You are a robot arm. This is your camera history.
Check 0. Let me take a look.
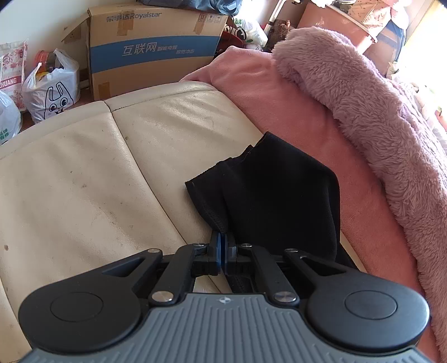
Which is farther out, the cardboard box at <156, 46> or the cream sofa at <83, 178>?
the cardboard box
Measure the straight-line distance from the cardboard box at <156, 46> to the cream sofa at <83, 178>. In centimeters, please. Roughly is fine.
82cm
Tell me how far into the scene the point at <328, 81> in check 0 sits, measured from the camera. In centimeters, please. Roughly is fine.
24cm
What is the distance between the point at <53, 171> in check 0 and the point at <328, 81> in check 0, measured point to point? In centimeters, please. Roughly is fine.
35cm
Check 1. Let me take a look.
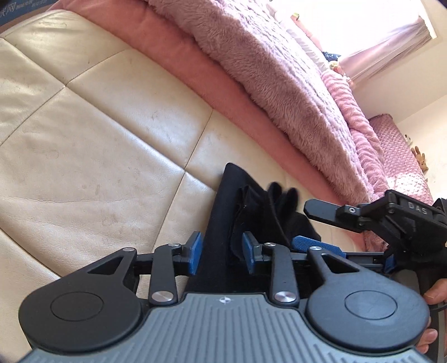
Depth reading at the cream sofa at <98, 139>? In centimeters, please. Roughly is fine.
19cm
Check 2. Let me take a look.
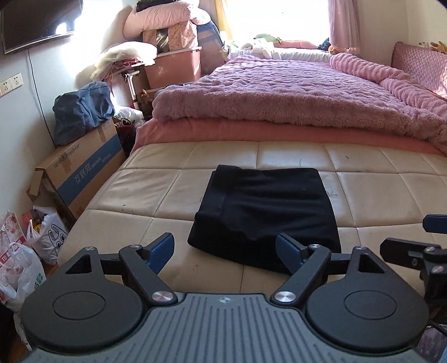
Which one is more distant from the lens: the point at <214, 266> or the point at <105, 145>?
the point at <105, 145>
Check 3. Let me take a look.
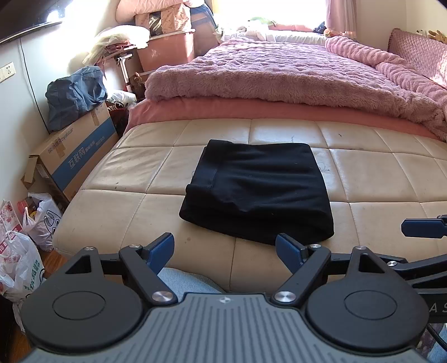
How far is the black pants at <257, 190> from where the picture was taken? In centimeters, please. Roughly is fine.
33cm
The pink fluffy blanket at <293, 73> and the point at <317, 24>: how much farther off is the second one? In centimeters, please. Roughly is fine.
113cm
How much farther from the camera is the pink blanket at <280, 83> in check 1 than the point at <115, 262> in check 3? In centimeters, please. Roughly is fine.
31cm
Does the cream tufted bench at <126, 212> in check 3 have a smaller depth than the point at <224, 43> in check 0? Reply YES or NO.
YES
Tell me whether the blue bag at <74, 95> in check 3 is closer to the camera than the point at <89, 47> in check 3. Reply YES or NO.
YES
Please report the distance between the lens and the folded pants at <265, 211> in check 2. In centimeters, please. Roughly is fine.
33cm
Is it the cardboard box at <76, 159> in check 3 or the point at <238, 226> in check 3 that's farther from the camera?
the cardboard box at <76, 159> in check 3
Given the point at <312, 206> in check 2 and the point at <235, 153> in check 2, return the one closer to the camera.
the point at <312, 206> in check 2
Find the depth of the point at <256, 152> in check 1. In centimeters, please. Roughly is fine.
38cm
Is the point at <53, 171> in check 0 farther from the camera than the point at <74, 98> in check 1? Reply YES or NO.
NO
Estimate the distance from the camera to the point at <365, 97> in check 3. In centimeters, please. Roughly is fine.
54cm
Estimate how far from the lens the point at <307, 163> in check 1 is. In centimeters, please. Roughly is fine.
50cm
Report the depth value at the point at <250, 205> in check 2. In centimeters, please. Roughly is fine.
34cm
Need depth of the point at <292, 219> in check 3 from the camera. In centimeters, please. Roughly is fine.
29cm
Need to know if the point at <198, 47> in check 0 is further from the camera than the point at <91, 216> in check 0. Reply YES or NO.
YES
